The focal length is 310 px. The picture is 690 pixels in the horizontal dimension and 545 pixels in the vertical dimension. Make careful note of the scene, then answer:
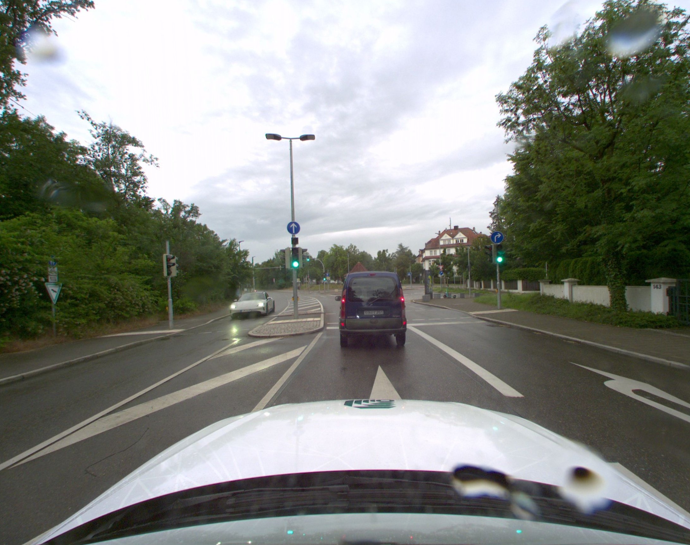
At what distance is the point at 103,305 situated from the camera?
13354 millimetres

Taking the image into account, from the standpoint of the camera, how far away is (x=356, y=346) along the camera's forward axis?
6.93 meters

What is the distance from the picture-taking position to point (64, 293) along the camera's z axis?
40.2 ft

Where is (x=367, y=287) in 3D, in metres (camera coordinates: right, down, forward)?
(0.56, 0.36, 7.21)

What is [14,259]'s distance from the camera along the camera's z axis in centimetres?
943

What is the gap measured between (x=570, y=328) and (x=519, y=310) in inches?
220

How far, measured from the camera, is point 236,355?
7347 mm

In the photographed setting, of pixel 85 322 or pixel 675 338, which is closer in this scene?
pixel 675 338

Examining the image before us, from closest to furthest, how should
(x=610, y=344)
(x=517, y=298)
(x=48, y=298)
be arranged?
(x=610, y=344)
(x=48, y=298)
(x=517, y=298)

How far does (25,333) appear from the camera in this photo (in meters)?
10.9

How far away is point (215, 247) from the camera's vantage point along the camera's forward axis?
933 inches

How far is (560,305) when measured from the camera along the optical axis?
1153cm

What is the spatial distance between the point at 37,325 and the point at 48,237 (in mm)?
2960

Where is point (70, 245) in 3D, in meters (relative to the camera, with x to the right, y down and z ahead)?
(-10.96, -1.05, 13.23)

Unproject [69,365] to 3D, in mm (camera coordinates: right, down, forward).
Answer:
(-6404, 2152, 7608)

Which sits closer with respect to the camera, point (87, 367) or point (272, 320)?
point (87, 367)

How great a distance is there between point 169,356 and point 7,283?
616cm

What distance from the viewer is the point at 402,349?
6904 mm

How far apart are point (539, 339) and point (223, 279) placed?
3122 cm

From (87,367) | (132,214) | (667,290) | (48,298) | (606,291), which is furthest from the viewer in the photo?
(132,214)

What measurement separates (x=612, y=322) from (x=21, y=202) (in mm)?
32029

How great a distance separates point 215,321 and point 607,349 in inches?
622

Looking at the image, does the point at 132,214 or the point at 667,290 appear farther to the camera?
the point at 132,214
